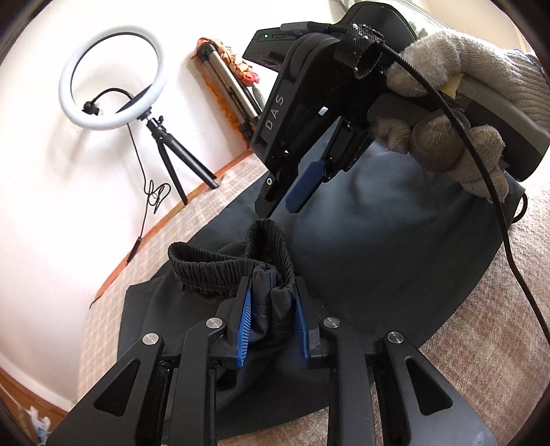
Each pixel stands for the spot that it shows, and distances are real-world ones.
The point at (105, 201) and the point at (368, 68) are 574 mm apart.
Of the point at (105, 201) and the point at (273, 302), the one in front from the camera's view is the point at (273, 302).
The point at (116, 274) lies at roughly 429 mm from the camera.
